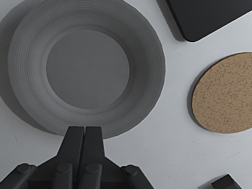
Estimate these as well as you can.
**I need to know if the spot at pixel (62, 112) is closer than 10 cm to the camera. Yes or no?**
No

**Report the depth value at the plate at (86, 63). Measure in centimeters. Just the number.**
22.2

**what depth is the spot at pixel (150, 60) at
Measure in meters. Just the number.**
0.217

